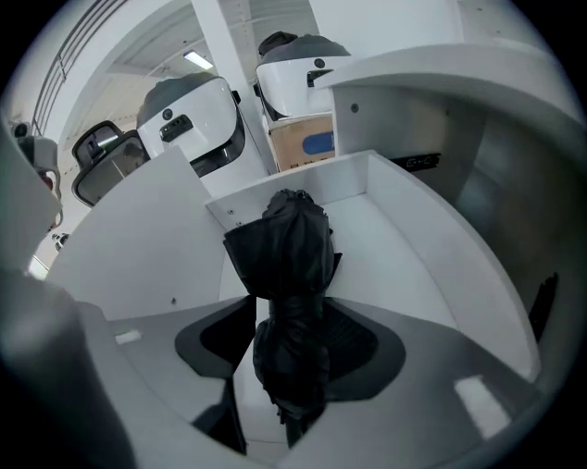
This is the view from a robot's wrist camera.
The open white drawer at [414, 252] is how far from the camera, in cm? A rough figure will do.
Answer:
About 15 cm.
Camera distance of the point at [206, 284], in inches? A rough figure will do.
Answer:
About 7 in.
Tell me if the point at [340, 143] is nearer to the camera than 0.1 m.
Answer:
No.
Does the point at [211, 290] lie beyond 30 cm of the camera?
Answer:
No.
